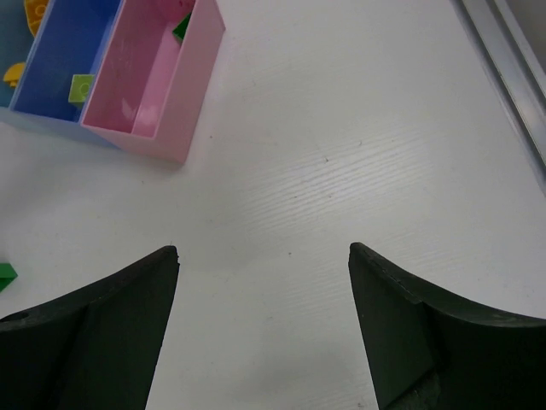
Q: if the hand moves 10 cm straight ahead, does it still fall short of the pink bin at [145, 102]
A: yes
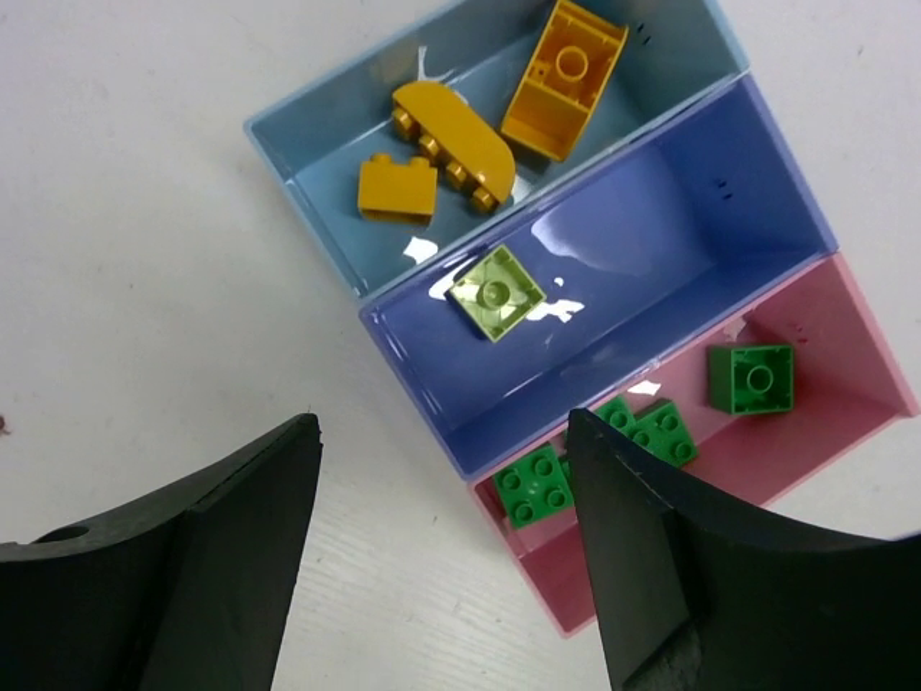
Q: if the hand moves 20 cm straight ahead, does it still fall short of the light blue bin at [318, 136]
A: no
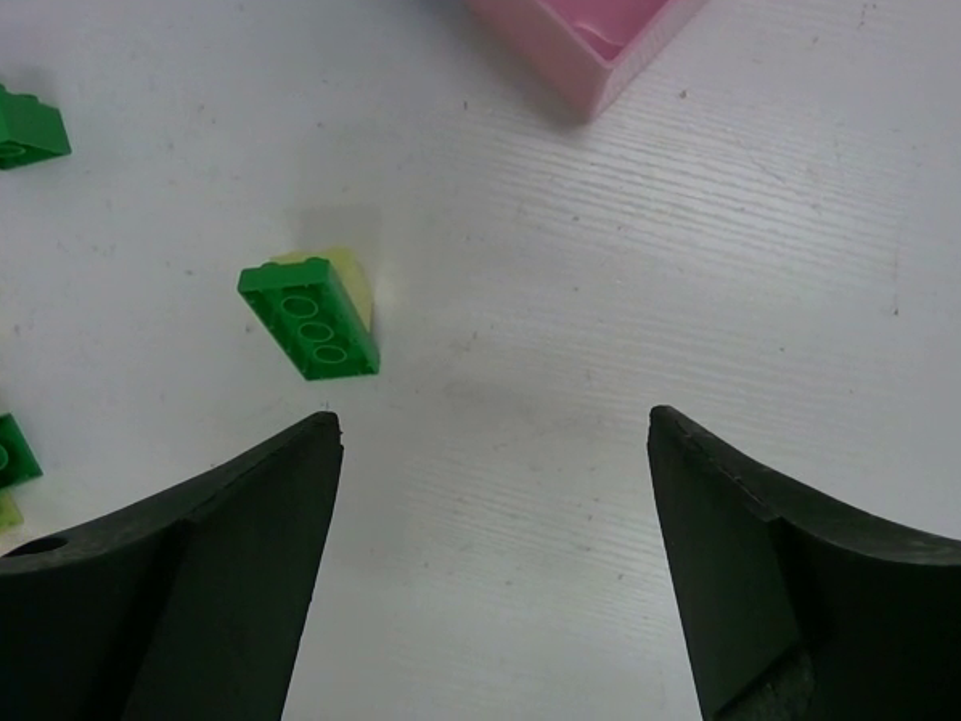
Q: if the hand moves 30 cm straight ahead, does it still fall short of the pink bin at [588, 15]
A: no
